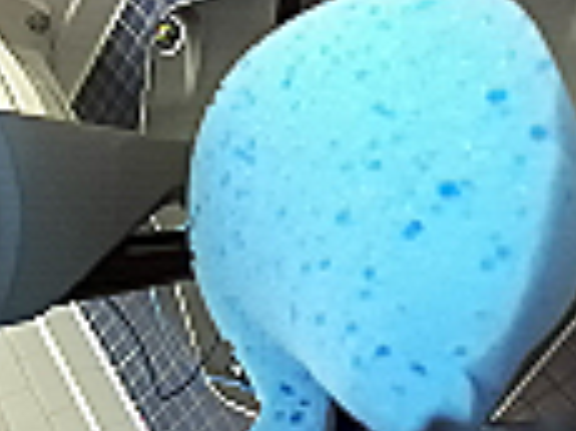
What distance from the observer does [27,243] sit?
0.157 metres

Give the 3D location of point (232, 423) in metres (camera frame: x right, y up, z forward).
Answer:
(-0.110, -0.419, 0.885)

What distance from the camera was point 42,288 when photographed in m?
0.165

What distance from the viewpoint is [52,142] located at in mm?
164

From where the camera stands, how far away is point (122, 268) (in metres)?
0.210

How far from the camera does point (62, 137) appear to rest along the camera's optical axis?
0.552 ft

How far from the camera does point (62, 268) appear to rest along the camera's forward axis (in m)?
0.170

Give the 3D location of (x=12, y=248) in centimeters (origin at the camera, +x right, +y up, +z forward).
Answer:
(-8.0, -0.9, 13.0)

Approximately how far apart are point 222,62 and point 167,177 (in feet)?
1.371

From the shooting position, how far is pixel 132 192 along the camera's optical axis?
7.64 inches

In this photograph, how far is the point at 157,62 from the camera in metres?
0.642

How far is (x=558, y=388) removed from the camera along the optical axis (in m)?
0.603

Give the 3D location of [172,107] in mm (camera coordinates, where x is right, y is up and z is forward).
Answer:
(-163, 153, 627)
